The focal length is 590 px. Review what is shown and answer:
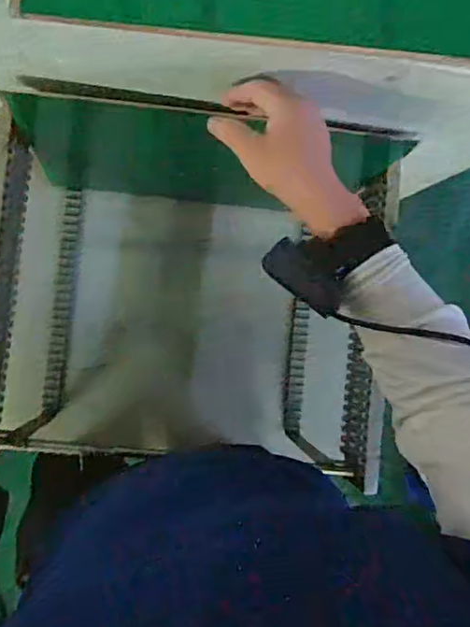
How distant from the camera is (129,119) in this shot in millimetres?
934

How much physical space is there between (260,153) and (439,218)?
3.274 ft

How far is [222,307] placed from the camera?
0.99 metres

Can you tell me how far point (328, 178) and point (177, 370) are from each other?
0.55 meters

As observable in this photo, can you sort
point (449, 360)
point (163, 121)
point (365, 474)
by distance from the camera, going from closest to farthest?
point (449, 360) < point (365, 474) < point (163, 121)

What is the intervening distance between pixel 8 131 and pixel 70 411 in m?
0.45

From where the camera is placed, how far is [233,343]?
3.233 ft

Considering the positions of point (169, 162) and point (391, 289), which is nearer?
point (391, 289)

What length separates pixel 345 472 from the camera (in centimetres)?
77.4

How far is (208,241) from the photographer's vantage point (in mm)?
977

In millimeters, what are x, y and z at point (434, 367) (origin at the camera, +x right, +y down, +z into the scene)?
(151, 41, 463)

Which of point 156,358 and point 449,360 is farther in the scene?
point 156,358

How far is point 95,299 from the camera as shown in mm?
955

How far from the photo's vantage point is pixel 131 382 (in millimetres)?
964

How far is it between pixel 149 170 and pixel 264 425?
45.5cm

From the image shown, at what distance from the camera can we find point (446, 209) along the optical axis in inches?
54.57

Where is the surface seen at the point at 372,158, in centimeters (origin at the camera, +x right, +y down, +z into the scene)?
(18.7, -21.3, 82.1)

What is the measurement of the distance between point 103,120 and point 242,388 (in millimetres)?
488

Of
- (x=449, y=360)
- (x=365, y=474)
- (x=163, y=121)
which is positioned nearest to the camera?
(x=449, y=360)

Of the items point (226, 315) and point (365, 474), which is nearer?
point (365, 474)

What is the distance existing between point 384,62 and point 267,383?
1.885 feet

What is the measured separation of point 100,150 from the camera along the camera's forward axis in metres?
0.95

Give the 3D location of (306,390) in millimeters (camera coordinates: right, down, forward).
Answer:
(116, 124, 978)
